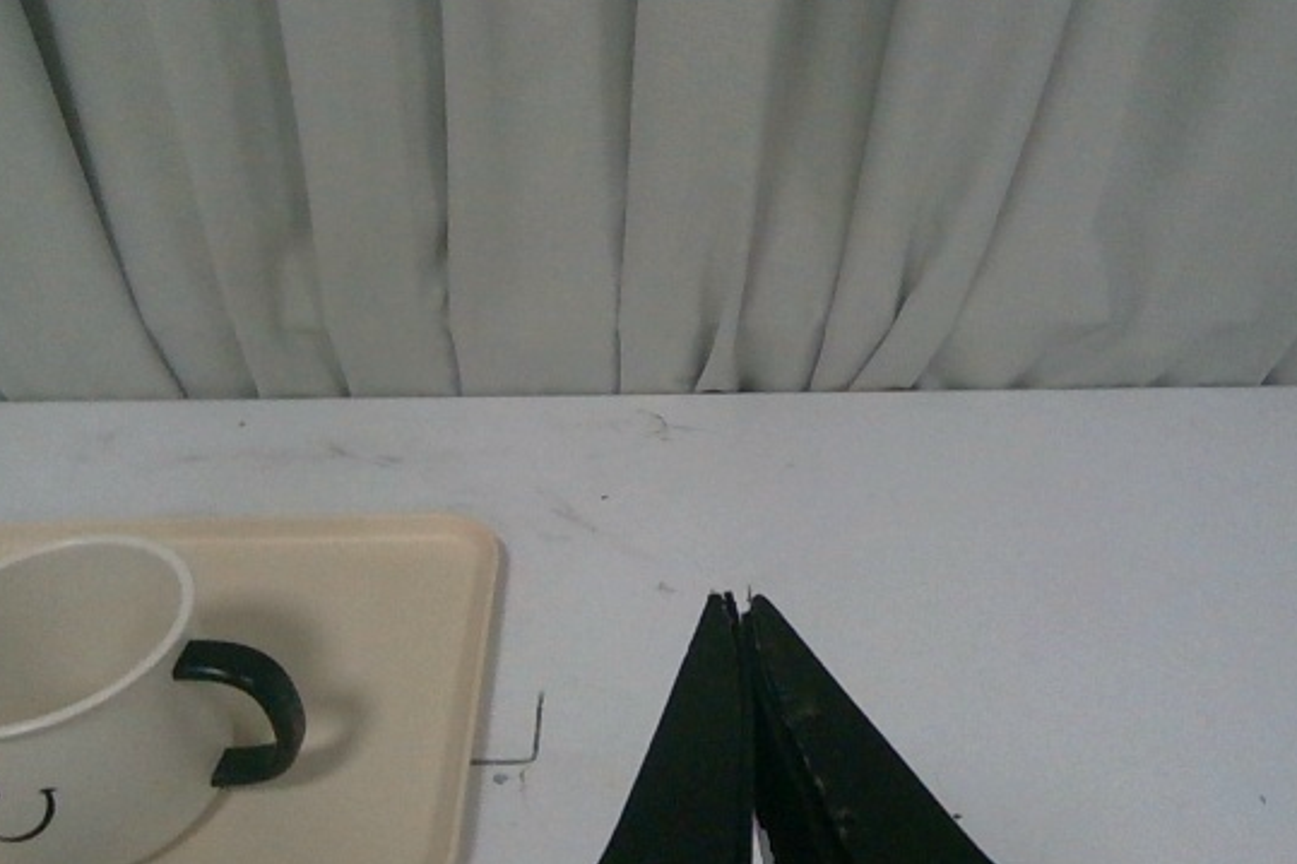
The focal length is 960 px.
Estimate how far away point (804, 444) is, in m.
0.574
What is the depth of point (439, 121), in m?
0.491
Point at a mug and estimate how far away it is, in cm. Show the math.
Position in the image: (46, 677)
Edge pixels: (1, 562), (176, 836)
Span in pixels = √((176 - 1)² + (836 - 562)²) = 325 px
Physical span ≈ 11.6 cm
Depth = focal length × physical span / span in pixels = 960 × 11.6 / 325 = 34.3 cm
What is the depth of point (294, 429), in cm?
58.9
